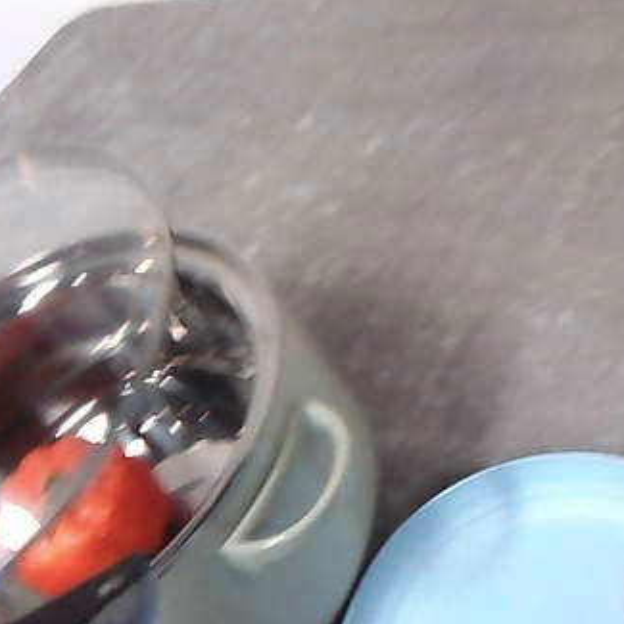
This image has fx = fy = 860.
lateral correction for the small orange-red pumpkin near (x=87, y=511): left
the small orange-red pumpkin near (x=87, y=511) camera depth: 38.8cm
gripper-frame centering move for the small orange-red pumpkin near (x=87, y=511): 13.6cm to the left and 11.1cm down
